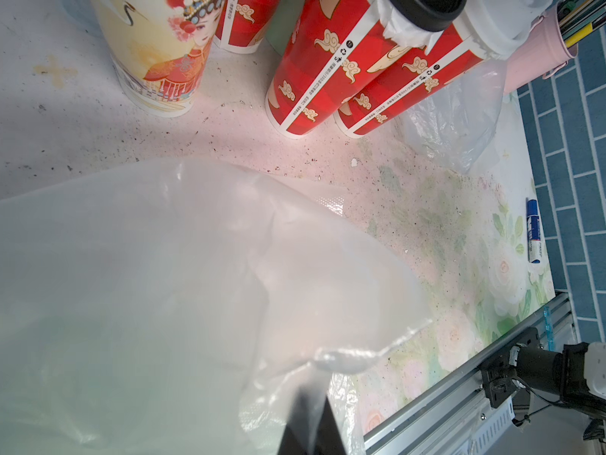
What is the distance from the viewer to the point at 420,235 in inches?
14.69

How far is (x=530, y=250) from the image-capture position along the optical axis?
538mm

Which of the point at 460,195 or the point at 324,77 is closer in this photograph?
the point at 324,77

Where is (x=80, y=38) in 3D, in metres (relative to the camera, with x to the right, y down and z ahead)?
(-0.174, -0.139, 0.215)

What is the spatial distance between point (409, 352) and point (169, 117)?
0.376 meters

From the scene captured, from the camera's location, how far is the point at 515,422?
42.7 cm

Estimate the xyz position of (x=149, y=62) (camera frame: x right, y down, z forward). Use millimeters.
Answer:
(-95, -95, 167)

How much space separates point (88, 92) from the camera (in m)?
0.211

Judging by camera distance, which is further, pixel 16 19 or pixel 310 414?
pixel 16 19

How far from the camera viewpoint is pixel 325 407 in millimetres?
77

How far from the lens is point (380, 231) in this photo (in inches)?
13.14

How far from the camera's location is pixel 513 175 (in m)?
0.549

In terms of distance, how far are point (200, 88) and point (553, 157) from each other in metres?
0.795

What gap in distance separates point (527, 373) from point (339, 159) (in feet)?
1.503

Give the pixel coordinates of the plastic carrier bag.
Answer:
[151,295]

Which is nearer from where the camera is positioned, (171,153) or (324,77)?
(324,77)

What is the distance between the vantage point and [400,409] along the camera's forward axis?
1.031ft

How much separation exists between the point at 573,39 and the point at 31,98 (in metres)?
0.719
